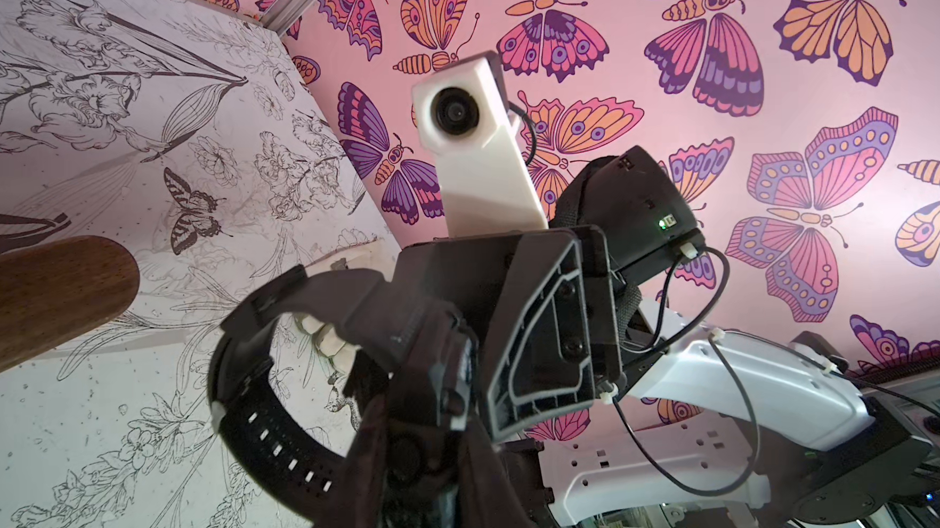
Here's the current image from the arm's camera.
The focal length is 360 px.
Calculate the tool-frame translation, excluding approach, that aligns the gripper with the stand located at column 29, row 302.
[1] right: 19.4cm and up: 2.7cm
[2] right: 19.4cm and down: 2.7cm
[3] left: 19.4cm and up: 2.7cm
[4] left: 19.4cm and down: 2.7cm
[4]
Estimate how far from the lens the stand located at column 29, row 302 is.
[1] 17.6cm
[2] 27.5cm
[1]
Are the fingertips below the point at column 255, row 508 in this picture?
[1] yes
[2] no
[2]
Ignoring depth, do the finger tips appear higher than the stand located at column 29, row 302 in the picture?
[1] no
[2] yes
[1]
